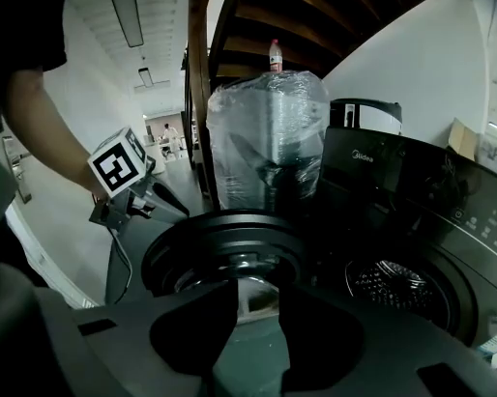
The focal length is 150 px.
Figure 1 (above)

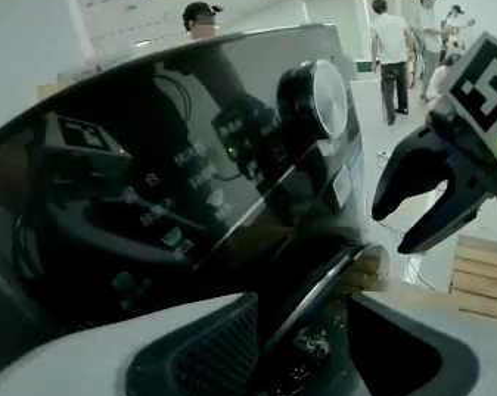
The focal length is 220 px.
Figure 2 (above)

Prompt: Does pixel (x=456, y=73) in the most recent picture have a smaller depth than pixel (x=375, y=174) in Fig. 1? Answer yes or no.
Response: Yes.

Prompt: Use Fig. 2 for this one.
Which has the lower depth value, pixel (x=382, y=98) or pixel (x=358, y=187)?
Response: Pixel (x=358, y=187).

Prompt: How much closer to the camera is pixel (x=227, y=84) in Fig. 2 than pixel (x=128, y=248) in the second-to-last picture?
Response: 1113 millimetres.

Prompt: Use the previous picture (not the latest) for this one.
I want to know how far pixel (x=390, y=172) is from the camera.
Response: ~188 millimetres.

